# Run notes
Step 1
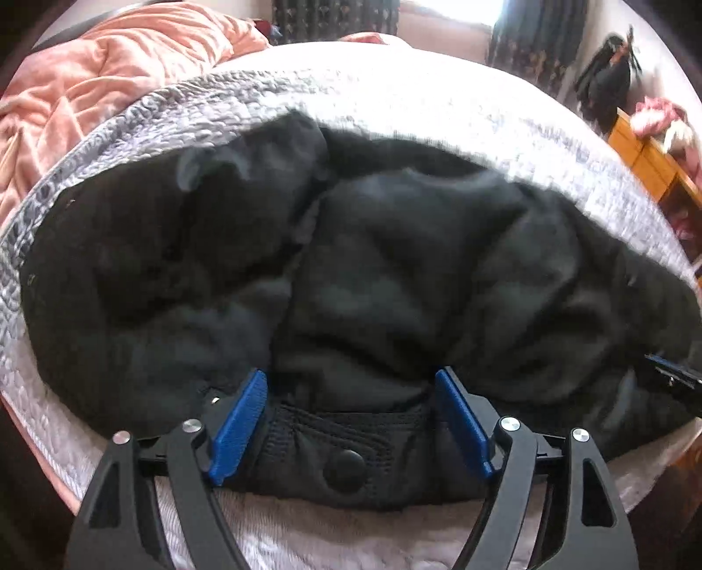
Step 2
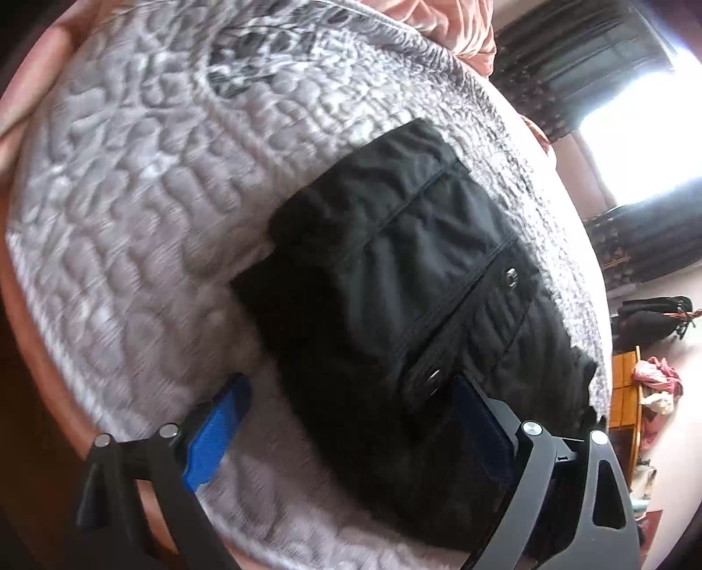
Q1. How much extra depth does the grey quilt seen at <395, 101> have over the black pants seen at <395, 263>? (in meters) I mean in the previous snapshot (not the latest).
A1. 0.190 m.

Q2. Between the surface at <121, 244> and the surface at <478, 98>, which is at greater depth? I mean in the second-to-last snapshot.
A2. The surface at <478, 98>.

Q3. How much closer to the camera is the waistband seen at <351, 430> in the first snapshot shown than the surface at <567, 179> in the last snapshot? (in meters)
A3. 1.943 m.

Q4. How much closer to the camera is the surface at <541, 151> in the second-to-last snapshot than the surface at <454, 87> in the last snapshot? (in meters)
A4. 0.061 m.

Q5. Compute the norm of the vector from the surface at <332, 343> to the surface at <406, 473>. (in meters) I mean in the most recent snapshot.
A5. 0.074 m.

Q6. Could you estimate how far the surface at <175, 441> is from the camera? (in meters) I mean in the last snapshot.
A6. 0.062 m.

